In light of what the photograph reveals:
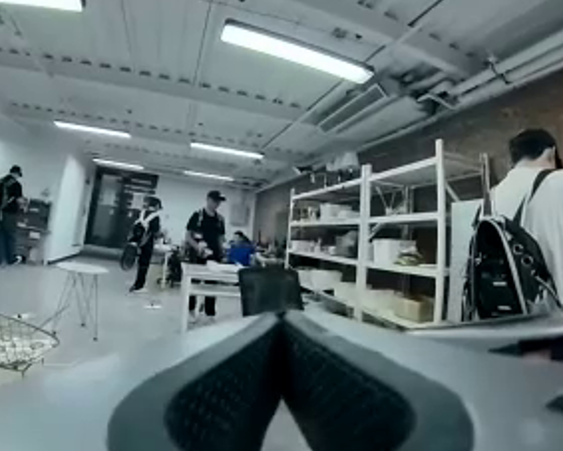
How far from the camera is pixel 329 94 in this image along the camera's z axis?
320.6 cm

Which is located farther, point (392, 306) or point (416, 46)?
point (392, 306)

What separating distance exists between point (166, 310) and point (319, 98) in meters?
3.50

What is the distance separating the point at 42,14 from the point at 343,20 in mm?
2788

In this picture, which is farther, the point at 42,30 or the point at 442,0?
the point at 42,30

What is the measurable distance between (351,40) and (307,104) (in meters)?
1.42

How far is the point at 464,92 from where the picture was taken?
2.25m

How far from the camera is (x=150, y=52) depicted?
8.636 ft

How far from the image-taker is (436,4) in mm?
1697

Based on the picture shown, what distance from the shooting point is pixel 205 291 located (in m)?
3.06

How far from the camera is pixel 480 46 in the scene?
6.788 feet

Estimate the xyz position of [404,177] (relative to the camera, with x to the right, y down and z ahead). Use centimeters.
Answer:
(118.7, -43.1, 274.0)

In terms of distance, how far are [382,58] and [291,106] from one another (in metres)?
1.55

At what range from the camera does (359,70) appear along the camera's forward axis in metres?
2.08

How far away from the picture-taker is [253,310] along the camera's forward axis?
6.423ft

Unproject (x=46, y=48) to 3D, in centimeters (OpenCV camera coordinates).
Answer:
(-271.2, -190.8, 247.3)

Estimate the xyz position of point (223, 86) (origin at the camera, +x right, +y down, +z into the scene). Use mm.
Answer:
(-706, -1682, 3327)

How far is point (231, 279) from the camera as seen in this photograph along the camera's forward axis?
3049 millimetres

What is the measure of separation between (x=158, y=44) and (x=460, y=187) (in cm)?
328.6

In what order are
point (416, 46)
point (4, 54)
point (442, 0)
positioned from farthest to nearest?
point (4, 54) > point (416, 46) > point (442, 0)

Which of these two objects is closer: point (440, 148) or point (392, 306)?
point (440, 148)

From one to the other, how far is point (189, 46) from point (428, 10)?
2.20 m

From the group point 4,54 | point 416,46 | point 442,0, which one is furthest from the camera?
point 4,54
